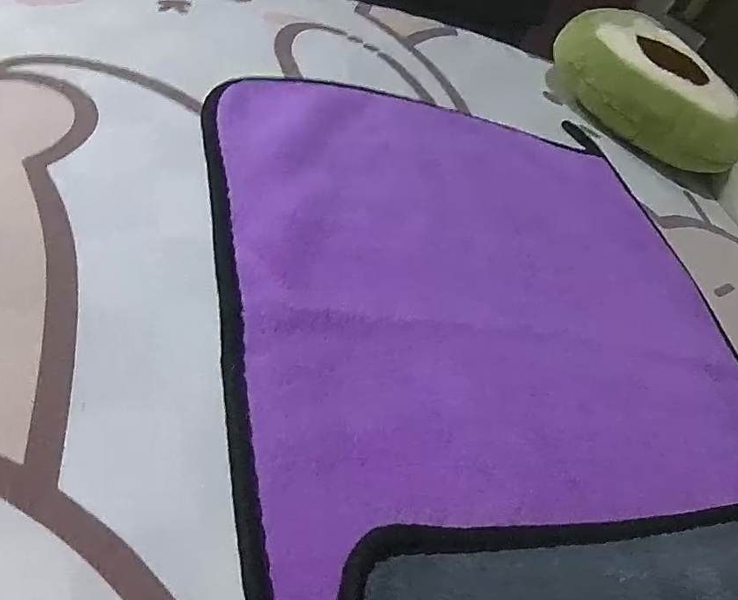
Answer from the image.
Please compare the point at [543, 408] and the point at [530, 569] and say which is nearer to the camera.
point at [530, 569]
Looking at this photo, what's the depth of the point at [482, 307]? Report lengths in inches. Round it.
11
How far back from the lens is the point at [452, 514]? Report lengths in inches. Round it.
8
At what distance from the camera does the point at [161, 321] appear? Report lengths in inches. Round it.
8
